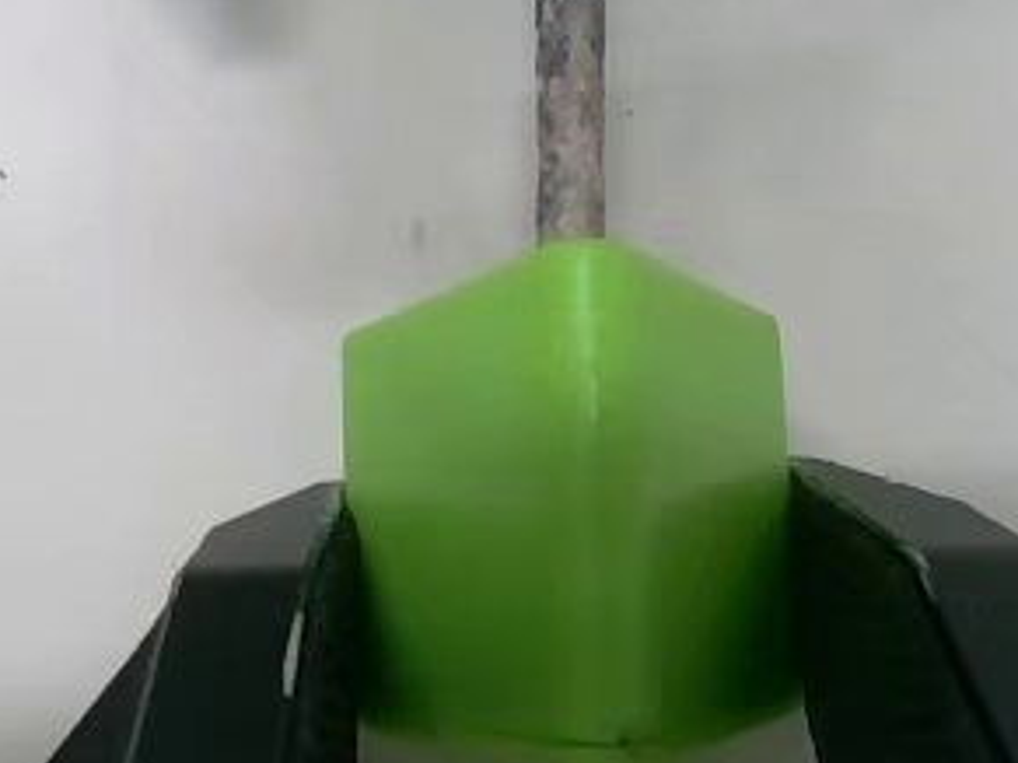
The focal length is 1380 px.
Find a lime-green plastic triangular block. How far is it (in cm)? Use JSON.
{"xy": [564, 505], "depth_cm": 7.8}
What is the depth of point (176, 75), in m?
0.11
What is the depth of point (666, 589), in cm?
7.9
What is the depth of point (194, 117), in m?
0.11
